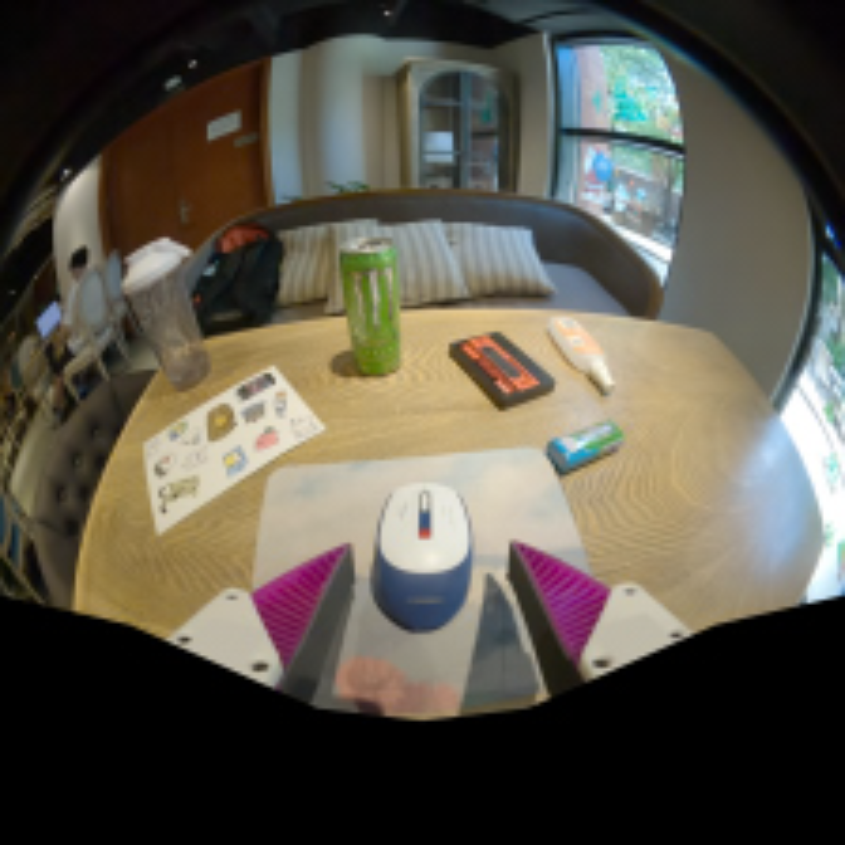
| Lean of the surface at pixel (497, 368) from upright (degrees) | 88 |
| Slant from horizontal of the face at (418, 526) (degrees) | 7 |
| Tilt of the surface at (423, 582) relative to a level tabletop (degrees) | 32 |
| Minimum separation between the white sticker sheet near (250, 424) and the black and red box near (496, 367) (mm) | 170 |
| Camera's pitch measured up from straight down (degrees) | 44 |
